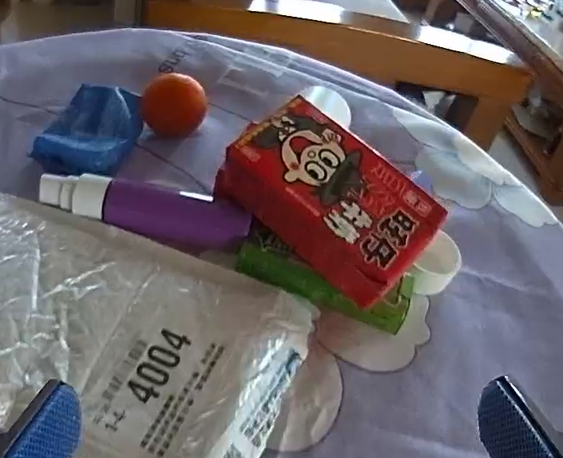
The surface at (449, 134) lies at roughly 0.345 m from the camera.
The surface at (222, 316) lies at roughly 0.188 m from the camera.
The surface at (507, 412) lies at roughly 0.093 m from the camera.
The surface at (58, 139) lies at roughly 0.241 m from the camera.
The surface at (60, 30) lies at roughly 1.092 m from the camera.
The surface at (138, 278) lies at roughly 0.194 m from the camera.
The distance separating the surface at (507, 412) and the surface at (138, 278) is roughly 0.148 m.
